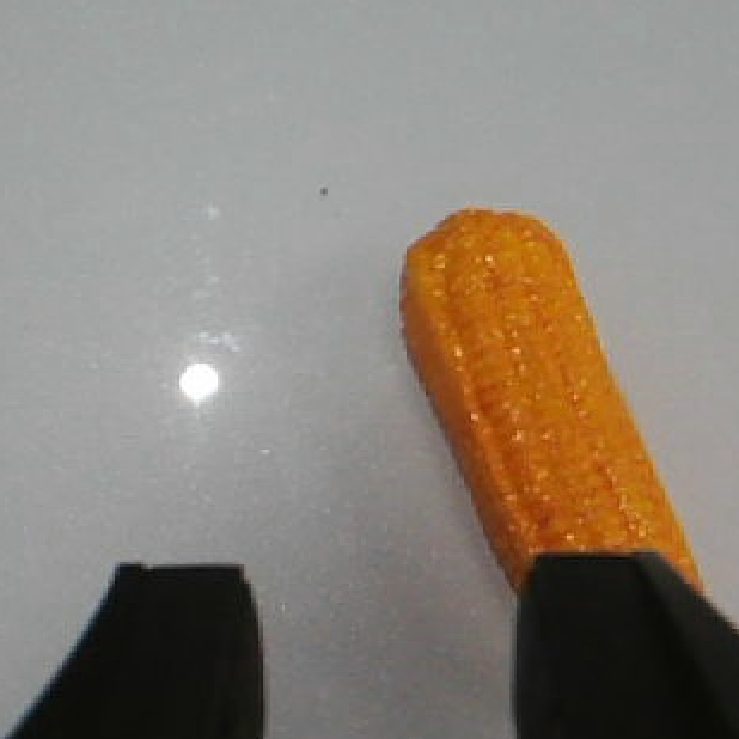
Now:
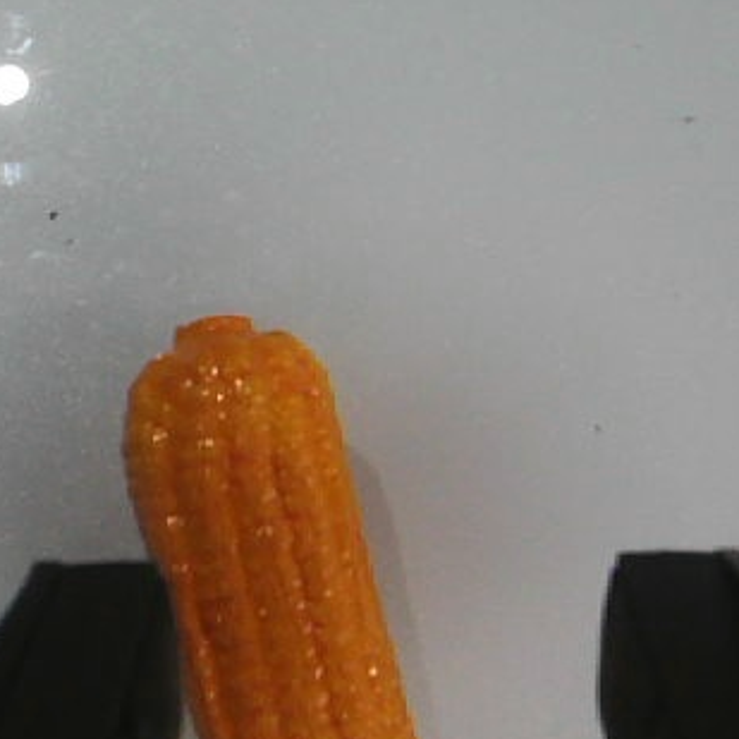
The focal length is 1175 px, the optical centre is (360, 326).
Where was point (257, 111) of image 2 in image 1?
[483, 103]
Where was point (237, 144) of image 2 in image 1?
[469, 127]
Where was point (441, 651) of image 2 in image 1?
[684, 485]
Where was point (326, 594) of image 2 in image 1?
[582, 383]
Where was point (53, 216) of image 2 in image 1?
[327, 188]
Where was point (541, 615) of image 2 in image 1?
out of view
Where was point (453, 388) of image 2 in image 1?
[669, 283]
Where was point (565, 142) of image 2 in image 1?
out of view
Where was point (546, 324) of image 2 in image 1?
out of view
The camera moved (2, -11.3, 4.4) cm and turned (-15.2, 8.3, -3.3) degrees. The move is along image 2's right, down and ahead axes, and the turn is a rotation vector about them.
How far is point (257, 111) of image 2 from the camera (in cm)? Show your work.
Same point in image 1: (483, 103)
Lens distortion: small
Corrected for the turn = (483, 103) rotated by (15.2, -8.3, 3.3) degrees = (338, -240)
Parallax in y = -240 - 111 = -351 px
Pixels from centre = -240 - 326 = -566 px
Depth = (focal length × move down - pixels from centre × move ahead) / parallax = (1175 × (-11.3) - (-566) × 4.4) / (-351) = (-13277.5 - (-2490.4)) / (-351) = -10787.1 / (-351) = 30.7 cm
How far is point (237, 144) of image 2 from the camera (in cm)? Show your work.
Same point in image 1: (469, 127)
Lens distortion: small
Corrected for the turn = (469, 127) rotated by (15.2, -8.3, 3.3) degrees = (321, -214)
Parallax in y = -214 - 144 = -358 px
Pixels from centre = -214 - 326 = -540 px
Depth = (focal length × move down - pixels from centre × move ahead) / parallax = (1175 × (-11.3) - (-540) × 4.4) / (-358) = (-13277.5 - (-2376)) / (-358) = -10901.5 / (-358) = 30.5 cm
